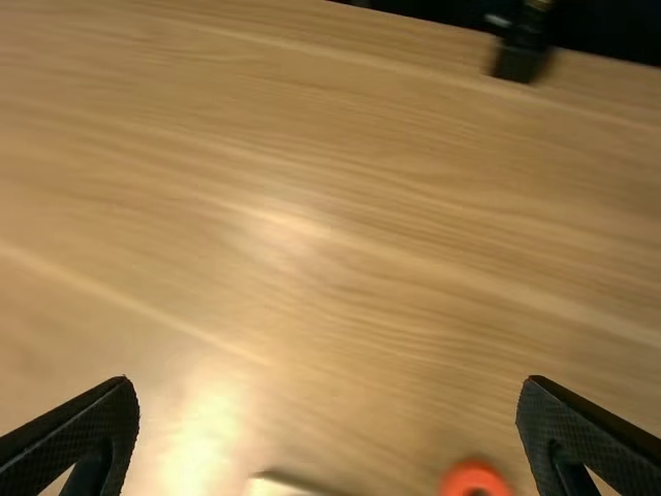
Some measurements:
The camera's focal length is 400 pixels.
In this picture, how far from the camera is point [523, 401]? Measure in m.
0.091

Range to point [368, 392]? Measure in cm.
28.3

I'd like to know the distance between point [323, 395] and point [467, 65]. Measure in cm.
30.9

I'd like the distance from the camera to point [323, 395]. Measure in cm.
28.6

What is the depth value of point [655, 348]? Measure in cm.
27.1

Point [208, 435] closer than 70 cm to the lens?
yes

